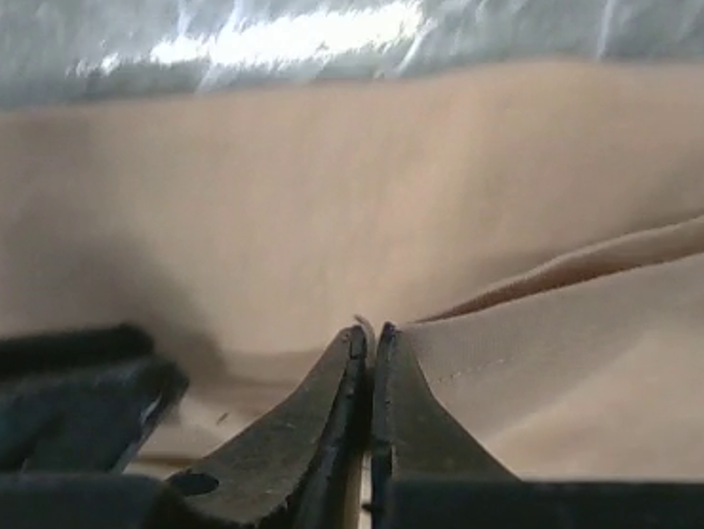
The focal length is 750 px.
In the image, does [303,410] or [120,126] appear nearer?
[303,410]

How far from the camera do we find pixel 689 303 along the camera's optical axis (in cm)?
18.1

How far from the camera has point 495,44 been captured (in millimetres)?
191

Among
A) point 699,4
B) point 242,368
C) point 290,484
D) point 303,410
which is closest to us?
point 290,484

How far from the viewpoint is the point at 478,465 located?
0.268 feet

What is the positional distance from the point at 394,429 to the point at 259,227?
0.446 ft

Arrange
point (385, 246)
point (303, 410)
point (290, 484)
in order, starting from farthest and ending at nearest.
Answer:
point (385, 246) > point (303, 410) > point (290, 484)

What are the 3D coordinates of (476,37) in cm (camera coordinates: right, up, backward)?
(3.2, 5.9, -19.2)

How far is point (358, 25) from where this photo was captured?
20.0cm

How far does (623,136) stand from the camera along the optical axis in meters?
0.178

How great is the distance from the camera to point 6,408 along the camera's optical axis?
0.187 meters

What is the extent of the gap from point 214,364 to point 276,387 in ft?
0.071

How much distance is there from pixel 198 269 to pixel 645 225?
0.429 ft

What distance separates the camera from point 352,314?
0.720ft

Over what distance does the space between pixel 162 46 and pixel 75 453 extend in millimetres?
115

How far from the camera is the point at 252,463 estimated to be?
84 mm

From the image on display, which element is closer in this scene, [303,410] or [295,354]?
[303,410]

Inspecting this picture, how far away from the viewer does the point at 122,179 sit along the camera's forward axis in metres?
0.230

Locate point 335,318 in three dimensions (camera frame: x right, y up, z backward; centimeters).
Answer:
(-0.5, -1.6, -22.2)

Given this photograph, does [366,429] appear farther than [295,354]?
No

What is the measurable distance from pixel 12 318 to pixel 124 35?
4.15 inches

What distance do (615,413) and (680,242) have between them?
0.051 metres

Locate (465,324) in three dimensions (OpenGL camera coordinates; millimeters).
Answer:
(30, -16, -194)
